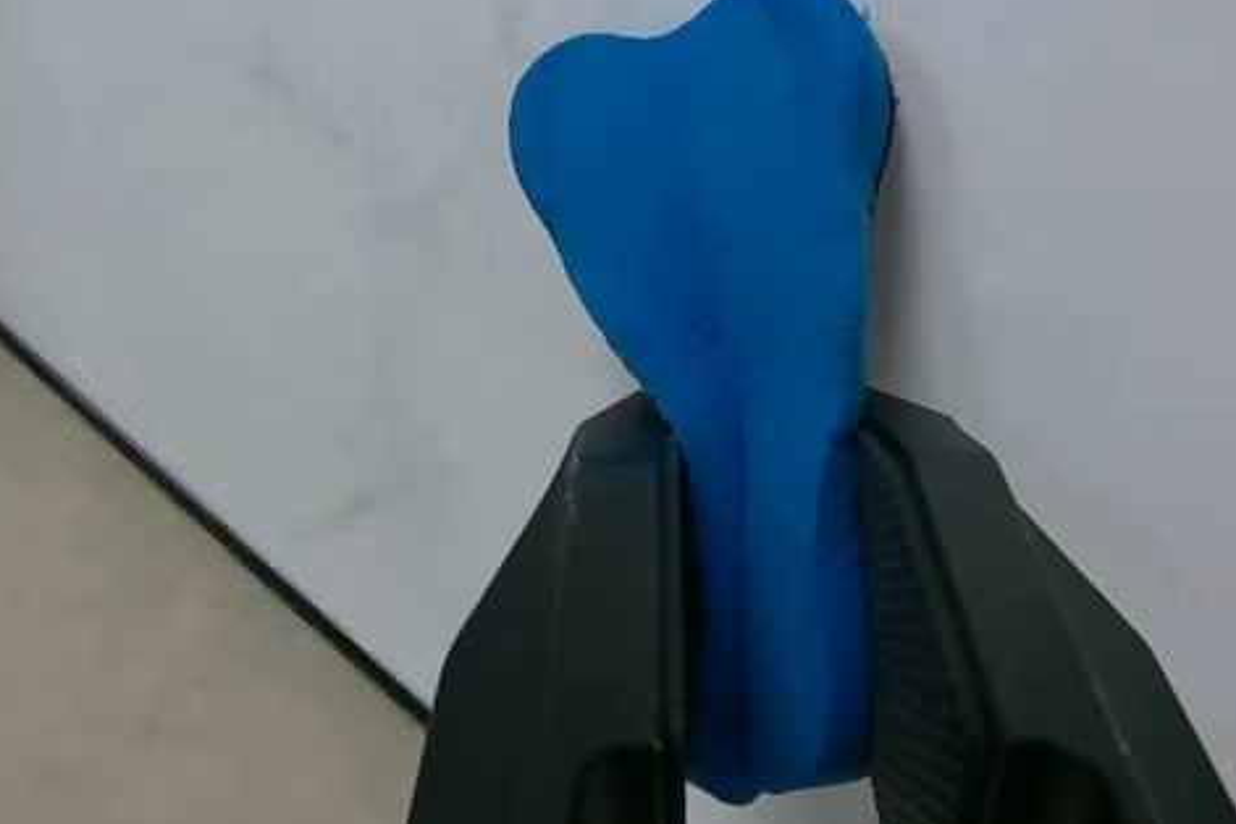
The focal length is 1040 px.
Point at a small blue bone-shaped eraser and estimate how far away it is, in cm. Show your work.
Position in the image: (696, 164)
Endpoints: (675, 29), (868, 700)
Apparent size = √((868 - 675)² + (700 - 29)²) = 698 px
True size ≈ 6.2 cm
Distance = focal length × true size / apparent size = 1040 × 6.2 / 698 = 9.2 cm
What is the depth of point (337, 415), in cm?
14.1
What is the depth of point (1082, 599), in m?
0.07
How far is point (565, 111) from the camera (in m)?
0.10
